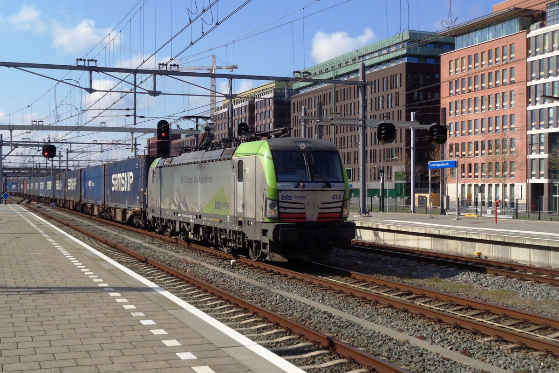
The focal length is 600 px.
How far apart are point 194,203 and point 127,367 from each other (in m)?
14.6

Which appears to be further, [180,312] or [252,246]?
[252,246]

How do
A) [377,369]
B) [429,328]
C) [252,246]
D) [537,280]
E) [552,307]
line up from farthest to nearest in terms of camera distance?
[252,246]
[537,280]
[552,307]
[429,328]
[377,369]

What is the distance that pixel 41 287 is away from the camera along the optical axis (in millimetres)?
11555

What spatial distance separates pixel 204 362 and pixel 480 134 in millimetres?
70488

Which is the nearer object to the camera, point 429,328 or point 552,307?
point 429,328

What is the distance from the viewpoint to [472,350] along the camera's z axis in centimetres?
796

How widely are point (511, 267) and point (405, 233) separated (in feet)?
27.7

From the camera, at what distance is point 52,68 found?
71.1ft

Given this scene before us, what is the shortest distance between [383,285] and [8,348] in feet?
26.7

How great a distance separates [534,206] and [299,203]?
34511 millimetres

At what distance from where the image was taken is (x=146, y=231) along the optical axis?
95.5ft

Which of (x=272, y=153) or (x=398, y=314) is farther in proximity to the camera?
(x=272, y=153)

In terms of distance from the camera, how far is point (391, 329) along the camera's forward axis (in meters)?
9.09

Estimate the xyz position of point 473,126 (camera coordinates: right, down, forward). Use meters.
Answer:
(23.63, -7.27, 73.38)

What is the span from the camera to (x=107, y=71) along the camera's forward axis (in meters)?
22.7

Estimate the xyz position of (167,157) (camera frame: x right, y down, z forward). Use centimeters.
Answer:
(-469, -120, 2527)

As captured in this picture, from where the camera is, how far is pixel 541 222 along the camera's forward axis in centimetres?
3578

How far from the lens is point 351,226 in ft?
51.5

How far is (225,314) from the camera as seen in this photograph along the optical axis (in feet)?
31.9

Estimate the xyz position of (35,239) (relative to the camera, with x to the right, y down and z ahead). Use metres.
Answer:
(-9.31, 2.02, 23.06)

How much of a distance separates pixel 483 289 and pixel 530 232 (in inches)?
543

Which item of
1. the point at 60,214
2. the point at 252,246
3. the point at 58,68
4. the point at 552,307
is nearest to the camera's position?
the point at 552,307
